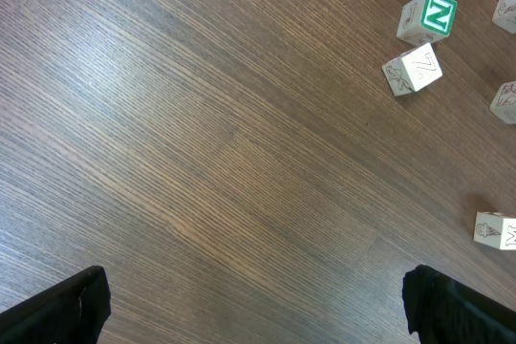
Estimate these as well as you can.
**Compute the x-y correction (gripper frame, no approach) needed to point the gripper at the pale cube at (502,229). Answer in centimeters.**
Right 22.3 cm; down 10.0 cm.

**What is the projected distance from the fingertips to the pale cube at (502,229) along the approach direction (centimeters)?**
Roughly 16.2 cm.

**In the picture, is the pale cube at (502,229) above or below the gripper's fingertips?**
Above.

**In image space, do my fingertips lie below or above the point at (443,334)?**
Above.

